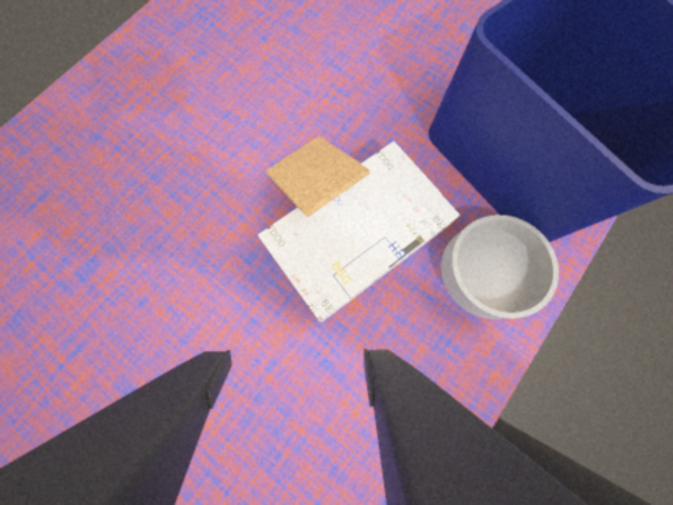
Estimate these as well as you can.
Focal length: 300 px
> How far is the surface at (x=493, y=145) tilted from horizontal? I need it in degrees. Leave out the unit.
90
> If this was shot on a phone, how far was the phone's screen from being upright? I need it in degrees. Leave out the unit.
76
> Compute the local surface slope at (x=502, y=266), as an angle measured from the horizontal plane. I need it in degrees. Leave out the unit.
0
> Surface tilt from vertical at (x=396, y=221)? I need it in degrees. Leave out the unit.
90
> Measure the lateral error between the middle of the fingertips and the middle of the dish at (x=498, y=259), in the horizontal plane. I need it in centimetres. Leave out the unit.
15
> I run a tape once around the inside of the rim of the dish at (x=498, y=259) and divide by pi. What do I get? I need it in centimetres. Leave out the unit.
7
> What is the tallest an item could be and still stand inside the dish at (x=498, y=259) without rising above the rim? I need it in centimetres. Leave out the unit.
2
